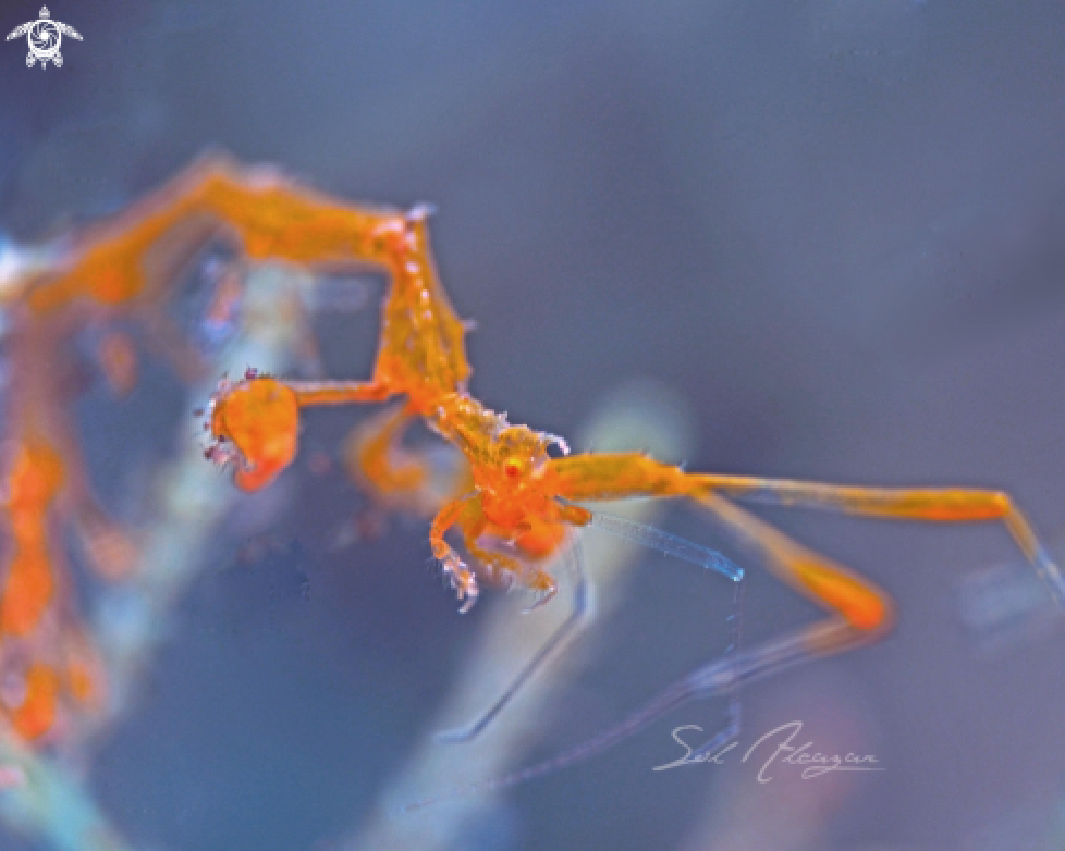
* **the orange skeleton shrimp near (502, 453) camera distance (cm):** 1.8
* **the spot at (140, 418) camera depth (cm):** 2.2
* **depth of the spot at (488, 48) (cm):** 2.2
* **camera depth of the spot at (364, 634) (cm):** 2.1
* **direct distance the spot at (140, 418)–the orange skeleton shrimp near (502, 453) (cm):** 0.7
* **Euclidean the spot at (488, 48)–the spot at (364, 634) (cm):** 1.0
* **depth reading for the spot at (90, 362) (cm):** 2.2
